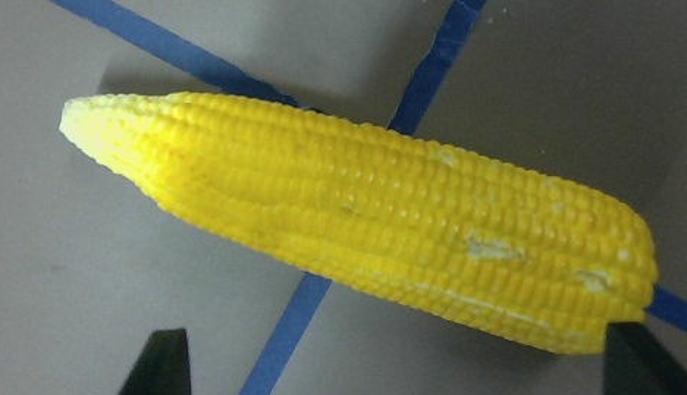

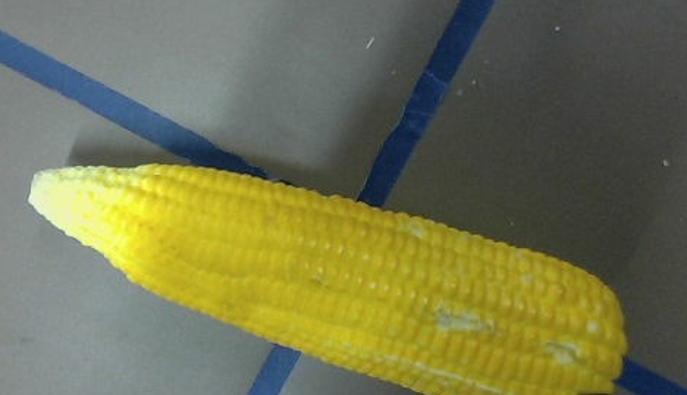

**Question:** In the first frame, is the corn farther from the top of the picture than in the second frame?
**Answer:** No.

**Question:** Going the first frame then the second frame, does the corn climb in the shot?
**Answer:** No.

